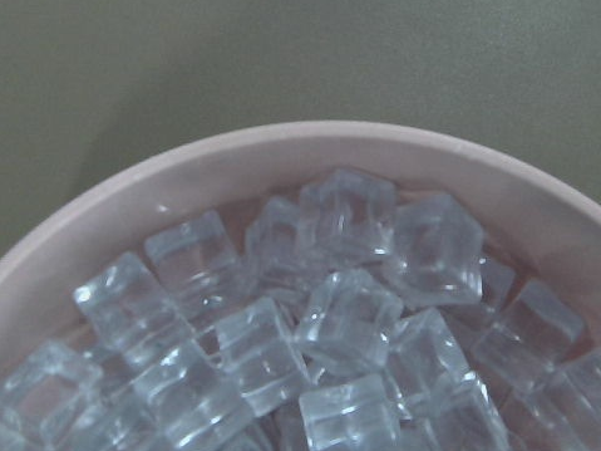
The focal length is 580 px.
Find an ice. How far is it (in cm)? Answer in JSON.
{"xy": [351, 314], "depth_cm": 16.9}
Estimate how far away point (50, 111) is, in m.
0.230
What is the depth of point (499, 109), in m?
0.229
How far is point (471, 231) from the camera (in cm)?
16.0
